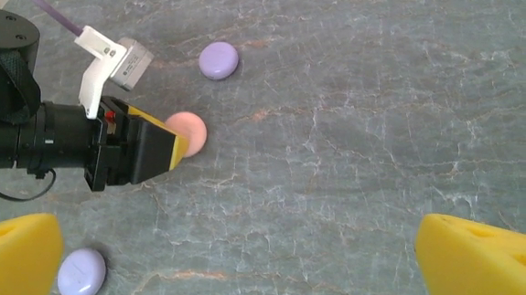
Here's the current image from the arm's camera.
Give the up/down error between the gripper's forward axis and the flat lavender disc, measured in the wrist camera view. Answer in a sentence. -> In the wrist view, the vertical jog that puts the tool tip in line with the flat lavender disc is 245 mm down.
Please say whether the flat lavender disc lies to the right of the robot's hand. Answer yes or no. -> no
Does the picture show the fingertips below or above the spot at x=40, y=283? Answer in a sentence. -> In the picture, the fingertips are above the spot at x=40, y=283.
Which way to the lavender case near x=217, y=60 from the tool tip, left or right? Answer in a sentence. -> Horizontally, the lavender case is offset from the gripper to the left.
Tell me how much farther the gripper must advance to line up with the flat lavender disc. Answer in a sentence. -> Along where the gripper points, the separation between its tips and the flat lavender disc is 172 mm.
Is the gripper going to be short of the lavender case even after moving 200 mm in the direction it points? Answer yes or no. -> yes
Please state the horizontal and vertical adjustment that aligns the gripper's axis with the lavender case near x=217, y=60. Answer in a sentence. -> Aligning the claw with the lavender case near x=217, y=60 in the end effector's frame takes 24 mm left and 79 mm down.
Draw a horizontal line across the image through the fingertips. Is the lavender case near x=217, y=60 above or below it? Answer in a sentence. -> The lavender case near x=217, y=60 appears above the fingertips in the image.
